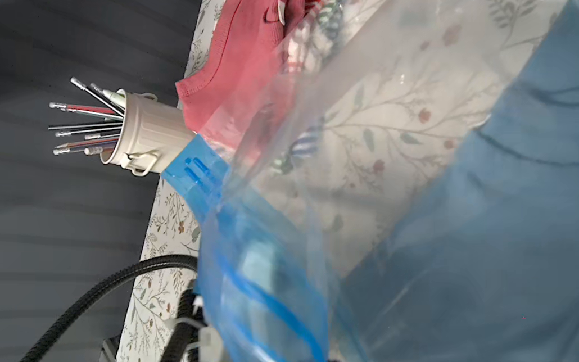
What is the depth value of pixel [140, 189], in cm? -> 71 cm
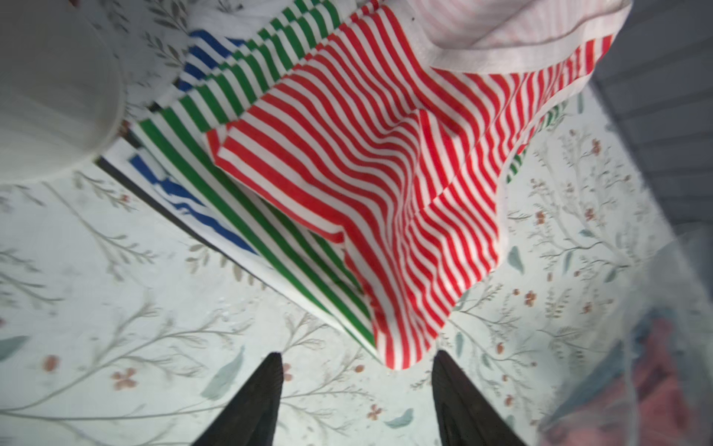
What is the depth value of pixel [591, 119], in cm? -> 29 cm
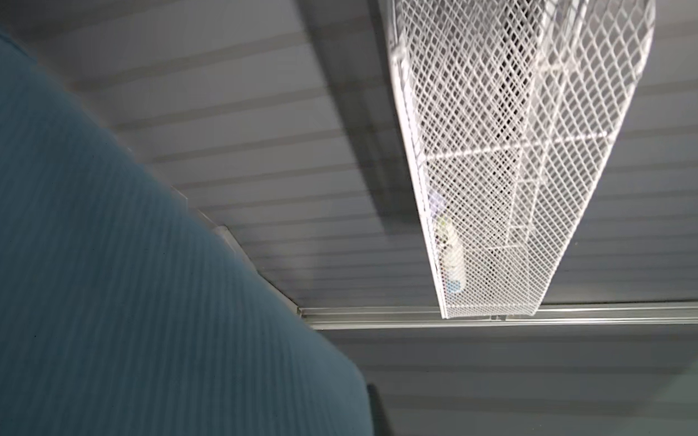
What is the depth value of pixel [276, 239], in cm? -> 63 cm
